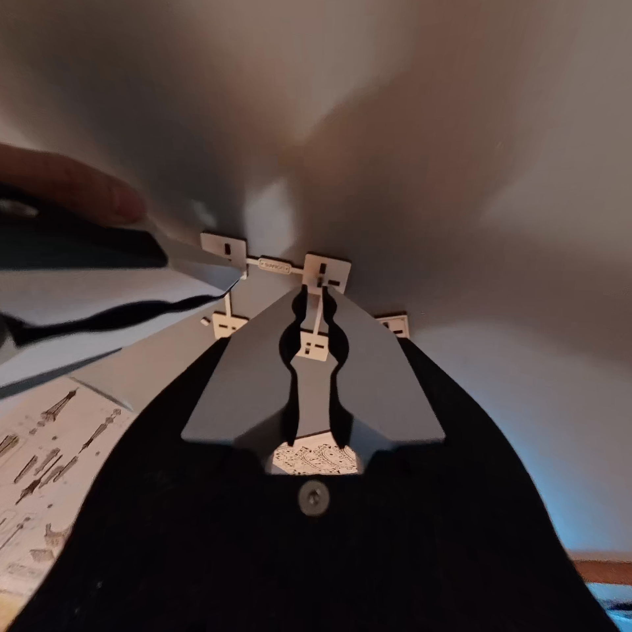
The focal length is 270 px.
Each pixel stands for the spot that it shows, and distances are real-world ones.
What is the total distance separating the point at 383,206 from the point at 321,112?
0.05 m

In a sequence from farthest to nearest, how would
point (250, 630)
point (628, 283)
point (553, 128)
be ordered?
point (628, 283) → point (553, 128) → point (250, 630)

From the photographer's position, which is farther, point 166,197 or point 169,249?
point 166,197

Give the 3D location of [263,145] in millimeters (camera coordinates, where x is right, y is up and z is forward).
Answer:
(-23, 75, 117)

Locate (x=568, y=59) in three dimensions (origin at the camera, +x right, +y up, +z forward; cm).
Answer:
(8.4, 8.5, 8.8)

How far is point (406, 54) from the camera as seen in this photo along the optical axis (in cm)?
9.3

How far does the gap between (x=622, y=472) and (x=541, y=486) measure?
0.223ft

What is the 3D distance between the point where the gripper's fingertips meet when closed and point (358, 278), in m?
0.03

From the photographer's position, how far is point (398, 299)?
6.21 inches

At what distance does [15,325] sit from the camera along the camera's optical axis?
8.2 centimetres

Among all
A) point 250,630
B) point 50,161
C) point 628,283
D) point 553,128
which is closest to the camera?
point 250,630

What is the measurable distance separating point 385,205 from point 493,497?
0.375 ft

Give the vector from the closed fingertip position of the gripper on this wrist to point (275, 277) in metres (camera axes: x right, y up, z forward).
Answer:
(-0.024, 0.009, 0.008)

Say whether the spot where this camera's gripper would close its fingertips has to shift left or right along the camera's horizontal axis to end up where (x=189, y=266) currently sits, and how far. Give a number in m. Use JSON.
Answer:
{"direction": "left", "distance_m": 0.049}

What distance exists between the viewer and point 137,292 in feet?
0.30

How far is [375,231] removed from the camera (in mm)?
134

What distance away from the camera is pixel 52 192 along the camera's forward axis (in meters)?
0.08

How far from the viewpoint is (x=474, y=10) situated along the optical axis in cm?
8.4

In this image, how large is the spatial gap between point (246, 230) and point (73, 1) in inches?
3.79

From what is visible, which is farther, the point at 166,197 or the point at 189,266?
the point at 166,197

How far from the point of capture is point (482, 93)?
0.316 ft

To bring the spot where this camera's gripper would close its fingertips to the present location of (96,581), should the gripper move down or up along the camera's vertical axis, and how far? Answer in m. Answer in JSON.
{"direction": "down", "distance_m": 0.055}

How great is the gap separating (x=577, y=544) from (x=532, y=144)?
1.789ft

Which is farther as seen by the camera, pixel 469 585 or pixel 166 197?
pixel 166 197

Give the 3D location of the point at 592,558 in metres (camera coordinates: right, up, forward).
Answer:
(0.412, -0.362, 0.396)

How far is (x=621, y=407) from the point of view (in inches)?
7.39

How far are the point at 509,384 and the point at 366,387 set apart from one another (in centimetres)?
17.0
